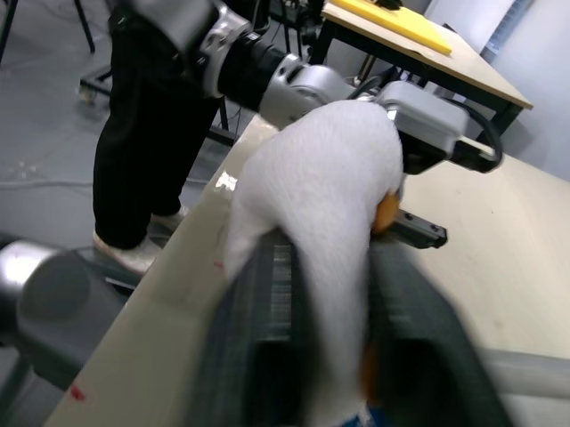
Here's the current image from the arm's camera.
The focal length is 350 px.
- Is the separation between pixel (133, 326) and the camera under 0.4 m? Return a boolean.
- true
- Is the separation between pixel (426, 132) and the camera under 0.24 m? Return a boolean.
- true
- Is the separation between pixel (201, 282) and the camera under 0.5 m? Return a boolean.
- true
- Is the separation between pixel (278, 251) and the camera under 0.16 m? Return a boolean.
- true
- Is the separation between pixel (357, 149) and the camera under 0.04 m? Return a boolean.
- false
- Is the separation between pixel (337, 232) and the camera under 0.1 m? Return a boolean.
- true
- I'd like the distance from the camera to pixel (33, 334). Reply in plain English.
- Somewhere near 0.314 m.
